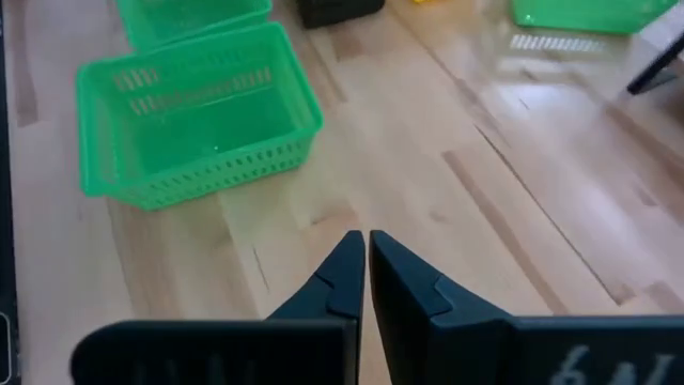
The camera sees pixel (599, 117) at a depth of 12.5in.
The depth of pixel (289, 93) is 11.9in.
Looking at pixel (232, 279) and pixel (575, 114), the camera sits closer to pixel (232, 279).
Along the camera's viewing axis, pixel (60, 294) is 9.4in out.
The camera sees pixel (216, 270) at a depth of 9.8in.
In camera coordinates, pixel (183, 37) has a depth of 11.1in.
